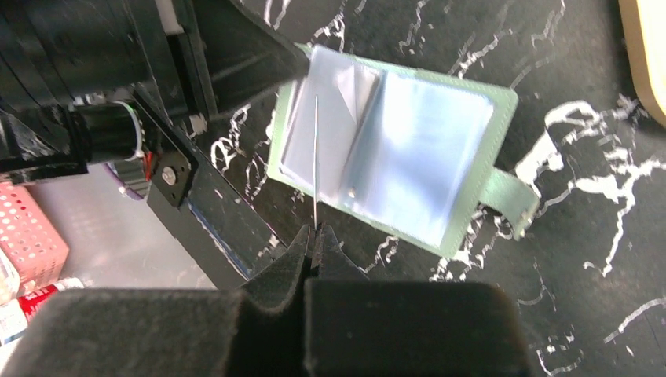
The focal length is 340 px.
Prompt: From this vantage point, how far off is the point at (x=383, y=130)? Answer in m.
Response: 0.214m

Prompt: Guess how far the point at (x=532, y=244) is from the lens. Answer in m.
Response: 0.192m

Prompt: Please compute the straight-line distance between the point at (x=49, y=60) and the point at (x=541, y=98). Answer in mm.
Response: 224mm

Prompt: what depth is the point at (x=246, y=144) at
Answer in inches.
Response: 11.8in

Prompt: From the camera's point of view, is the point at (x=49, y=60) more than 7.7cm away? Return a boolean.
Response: true

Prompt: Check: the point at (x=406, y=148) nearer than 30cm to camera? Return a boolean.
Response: true

